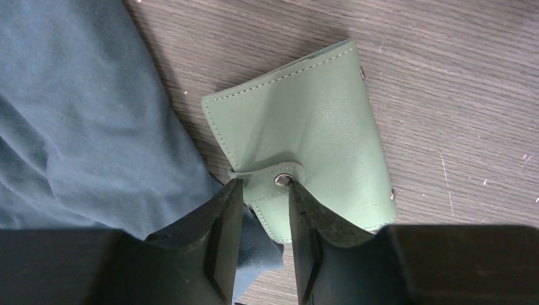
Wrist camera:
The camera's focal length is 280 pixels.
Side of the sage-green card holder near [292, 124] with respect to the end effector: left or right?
right

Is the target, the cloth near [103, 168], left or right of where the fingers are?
The cloth near [103, 168]? left.

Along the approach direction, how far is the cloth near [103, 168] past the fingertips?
Something like 0.007 meters.

